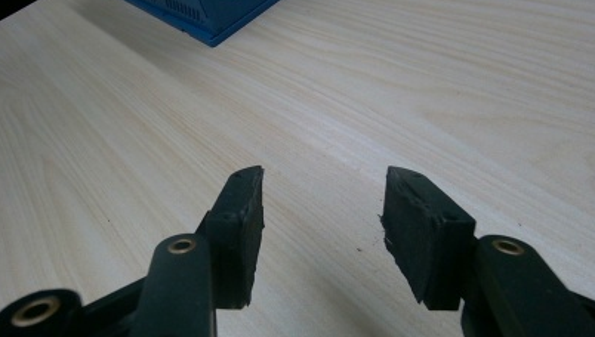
- pixel of the table: (427, 82)
- the spot at pixel (73, 262) distance from the spot at pixel (96, 73): 18.0 cm
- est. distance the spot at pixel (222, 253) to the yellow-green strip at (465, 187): No yellow-green strip in this image
